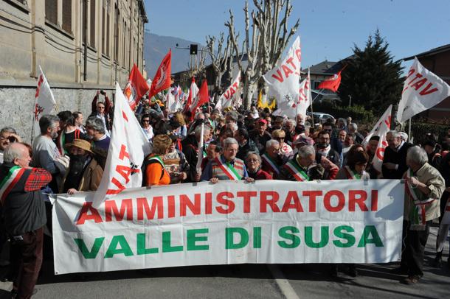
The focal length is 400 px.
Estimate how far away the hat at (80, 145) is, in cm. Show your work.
Edges: (65, 145), (92, 151)
Real size ≈ 31.2 cm
Apparent size = √((92 − 65)² + (151 − 145)²) = 28 px
Distance from the camera = focal length × real size ÷ apparent size = 400 × 31.2 ÷ 28 = 445.7 cm
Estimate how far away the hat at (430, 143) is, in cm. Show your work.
Edges: (423, 143), (436, 143)
Real size ≈ 20.6 cm
Apparent size = 436 − 423 = 13 px
Distance from the camera = focal length × real size ÷ apparent size = 400 × 20.6 ÷ 13 = 633.8 cm
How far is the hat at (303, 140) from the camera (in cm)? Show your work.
Edges: (294, 140), (314, 143)
Real size ≈ 26.1 cm
Apparent size = √((314 − 294)² + (143 − 140)²) = 20 px
Distance from the camera = focal length × real size ÷ apparent size = 400 × 26.1 ÷ 20 = 522.0 cm
